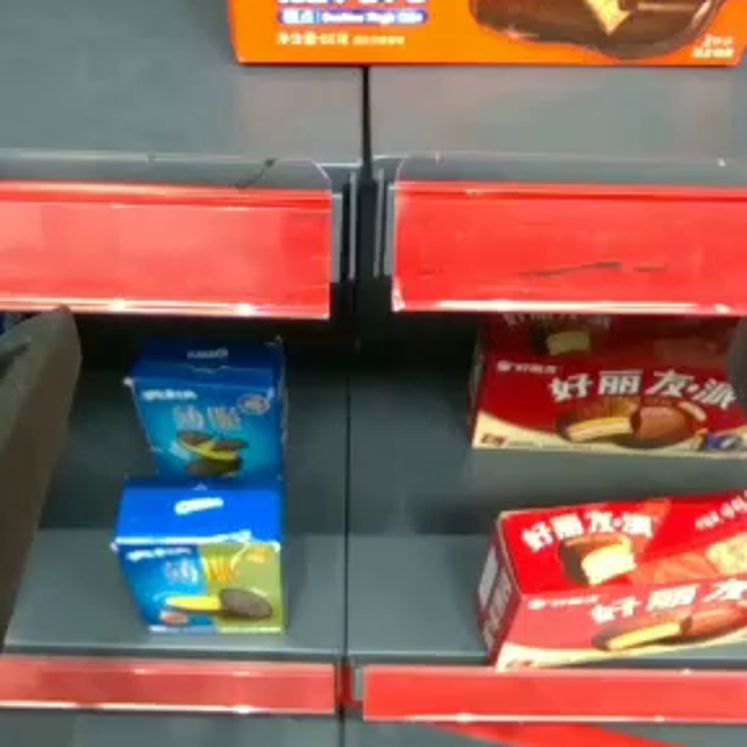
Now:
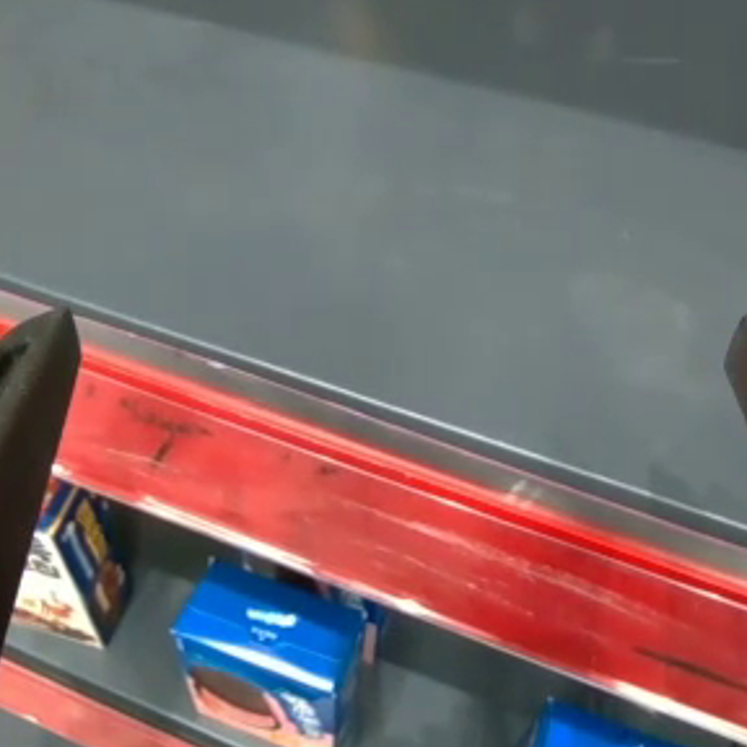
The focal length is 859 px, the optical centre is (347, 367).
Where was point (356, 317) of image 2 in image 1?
out of view
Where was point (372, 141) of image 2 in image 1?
out of view
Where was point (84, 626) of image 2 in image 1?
out of view
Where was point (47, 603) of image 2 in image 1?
out of view
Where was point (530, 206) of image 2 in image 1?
out of view
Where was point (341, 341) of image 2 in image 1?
out of view
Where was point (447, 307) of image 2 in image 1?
out of view
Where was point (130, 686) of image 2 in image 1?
out of view
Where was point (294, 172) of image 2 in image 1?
out of view
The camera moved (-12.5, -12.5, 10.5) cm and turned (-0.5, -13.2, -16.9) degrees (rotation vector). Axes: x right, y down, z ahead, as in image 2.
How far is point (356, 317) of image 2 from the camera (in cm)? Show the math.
Match in image 1: out of view, so can't triangulate
Estimated depth ≈ 20.1 cm
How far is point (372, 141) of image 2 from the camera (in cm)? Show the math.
Match in image 1: out of view, so can't triangulate
Estimated depth ≈ 24.2 cm
